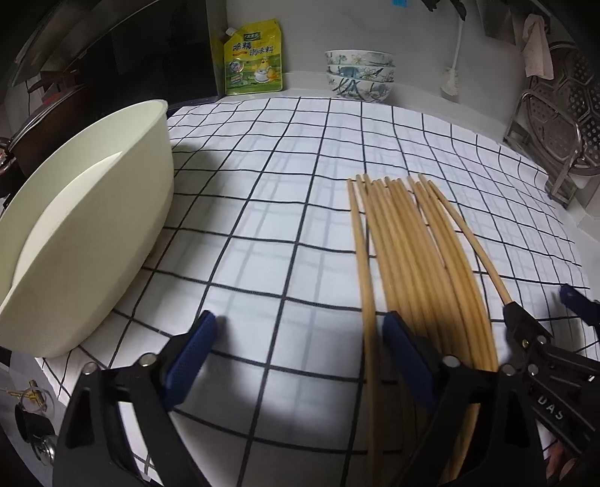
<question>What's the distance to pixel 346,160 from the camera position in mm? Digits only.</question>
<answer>212</answer>
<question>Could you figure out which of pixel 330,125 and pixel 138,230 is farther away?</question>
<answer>pixel 330,125</answer>
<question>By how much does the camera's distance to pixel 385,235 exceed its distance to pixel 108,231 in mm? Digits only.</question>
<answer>64</answer>
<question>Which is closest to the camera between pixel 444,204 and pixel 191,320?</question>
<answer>pixel 191,320</answer>
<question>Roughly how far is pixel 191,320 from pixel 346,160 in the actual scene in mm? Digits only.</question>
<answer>194</answer>
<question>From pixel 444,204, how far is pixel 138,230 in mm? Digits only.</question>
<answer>239</answer>
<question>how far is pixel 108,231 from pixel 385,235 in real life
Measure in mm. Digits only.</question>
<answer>170</answer>
